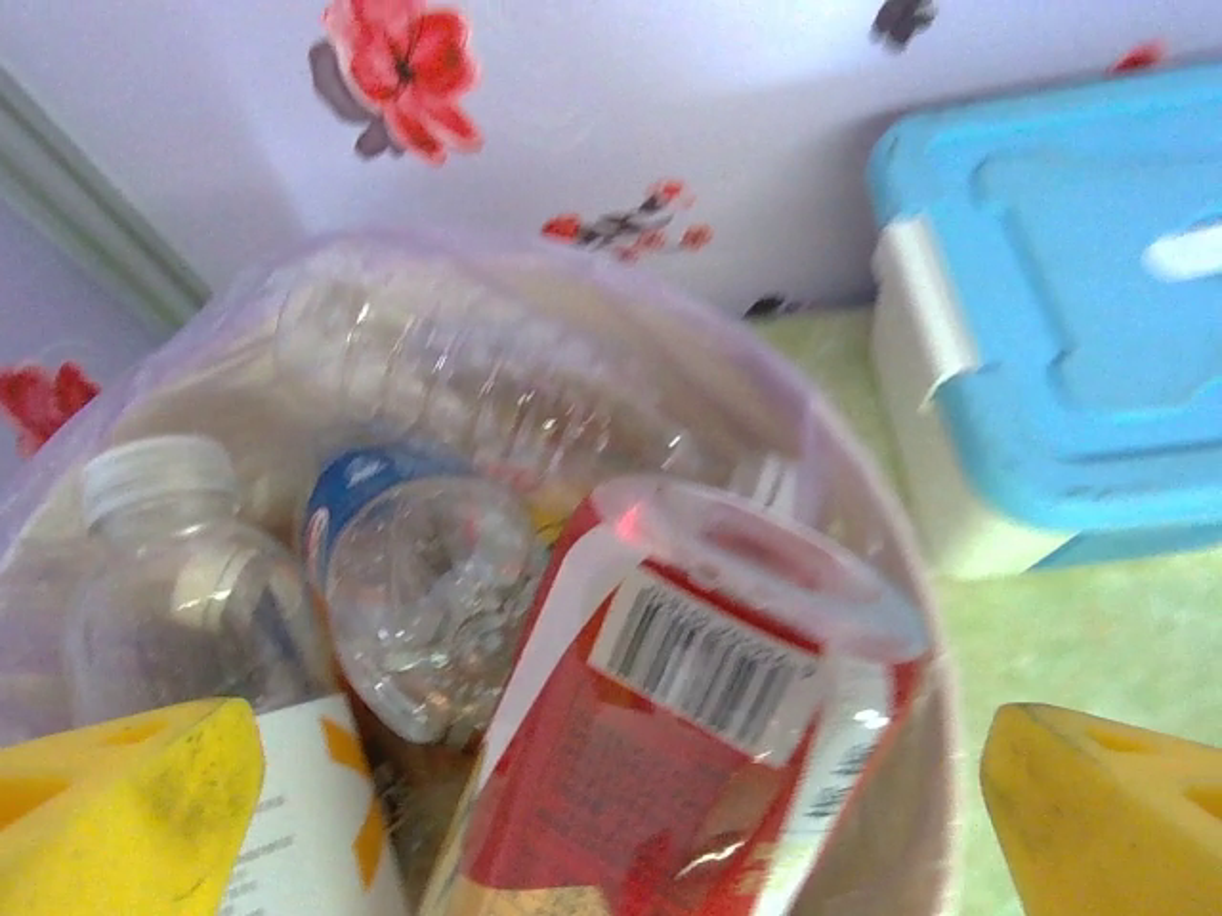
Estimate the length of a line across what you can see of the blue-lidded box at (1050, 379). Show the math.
Real size ≈ 25.8 cm
Edge pixels: (1044, 92), (1055, 565)
Size in the image = √((1055 − 1044)² + (565 − 92)²) = 473 px
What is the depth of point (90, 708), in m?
0.221
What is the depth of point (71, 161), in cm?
40.9
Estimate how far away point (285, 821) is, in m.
0.178
